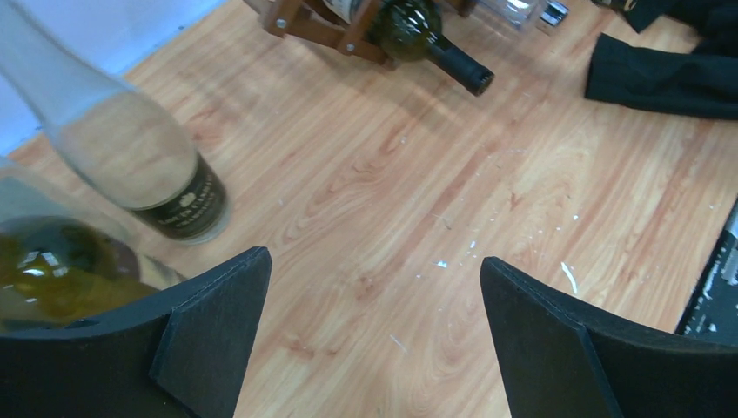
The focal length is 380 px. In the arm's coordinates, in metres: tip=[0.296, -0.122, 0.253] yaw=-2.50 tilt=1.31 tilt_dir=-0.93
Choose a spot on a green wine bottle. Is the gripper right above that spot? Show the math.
Green wine bottle: at (75, 274)
Going straight down, the gripper lands at: (379, 335)
Gap right in the picture ≈ -0.161 m
Gap up in the picture ≈ 0.004 m
Picture right, in the arm's axes = (cos(yaw), sin(yaw)) = (cos(-2.50), sin(-2.50)) = (-0.801, -0.598)
Picture up, in the arm's axes = (-sin(yaw), cos(yaw)) = (0.598, -0.801)
Move = gap right * picture right + gap up * picture up = -0.161 * (-0.801, -0.598) + 0.004 * (0.598, -0.801) = (0.131, 0.093) m
Target = tip + move = (0.296, -0.122) + (0.131, 0.093) = (0.427, -0.029) m
Length of the move = sqrt(0.131^2 + 0.093^2) = 0.161 m
Lined up (within 0.02 m)? 0.161 >= 0.02, so no
